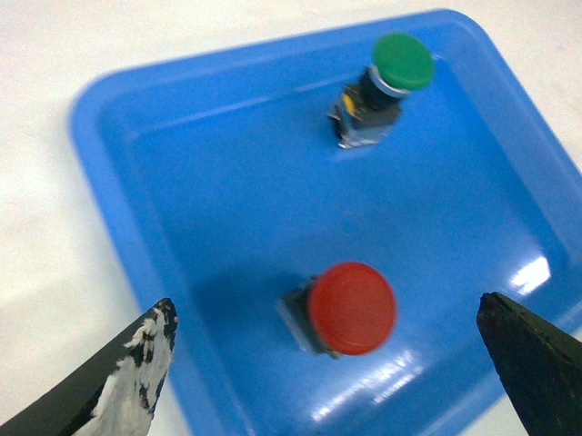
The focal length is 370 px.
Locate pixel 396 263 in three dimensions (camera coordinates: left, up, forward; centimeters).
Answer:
(-6.4, -2.5, 24.9)

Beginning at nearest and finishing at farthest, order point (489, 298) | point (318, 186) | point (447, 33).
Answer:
point (489, 298) < point (318, 186) < point (447, 33)

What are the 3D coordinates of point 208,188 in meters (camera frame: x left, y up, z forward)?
(0.057, 0.024, 0.229)

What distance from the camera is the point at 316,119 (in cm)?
26.5

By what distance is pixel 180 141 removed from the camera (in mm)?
233

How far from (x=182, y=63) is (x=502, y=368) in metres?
0.22

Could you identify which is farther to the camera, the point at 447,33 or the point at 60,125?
the point at 447,33

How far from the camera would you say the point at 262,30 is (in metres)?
0.28

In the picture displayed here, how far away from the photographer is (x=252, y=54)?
234mm

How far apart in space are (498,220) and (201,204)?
223 mm

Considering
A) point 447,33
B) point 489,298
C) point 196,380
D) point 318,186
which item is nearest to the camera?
point 489,298

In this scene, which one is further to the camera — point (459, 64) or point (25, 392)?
point (459, 64)

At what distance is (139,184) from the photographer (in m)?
0.22

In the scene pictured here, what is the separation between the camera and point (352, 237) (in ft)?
0.81

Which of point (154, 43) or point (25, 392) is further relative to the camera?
point (154, 43)

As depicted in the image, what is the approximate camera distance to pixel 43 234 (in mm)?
197

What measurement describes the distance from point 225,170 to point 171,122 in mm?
46

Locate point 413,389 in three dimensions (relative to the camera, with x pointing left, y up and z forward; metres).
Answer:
(-0.067, -0.097, 0.220)

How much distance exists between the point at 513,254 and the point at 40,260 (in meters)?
0.31

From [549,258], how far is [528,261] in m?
0.02

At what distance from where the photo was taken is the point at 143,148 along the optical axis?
0.735ft

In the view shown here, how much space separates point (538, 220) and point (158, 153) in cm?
29.1

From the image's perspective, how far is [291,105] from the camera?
0.26m
